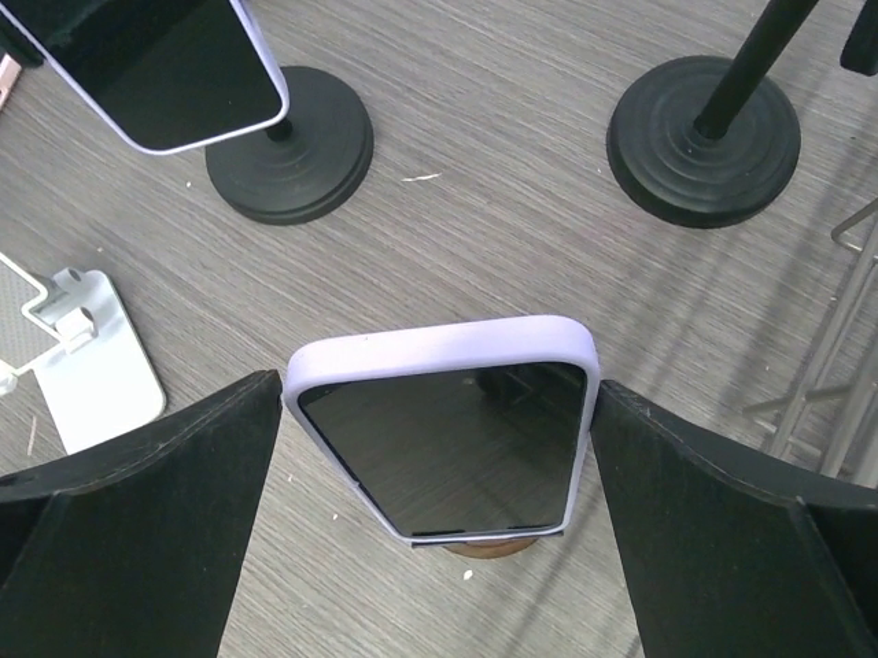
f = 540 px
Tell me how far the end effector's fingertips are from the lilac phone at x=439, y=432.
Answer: About 0.012 metres.
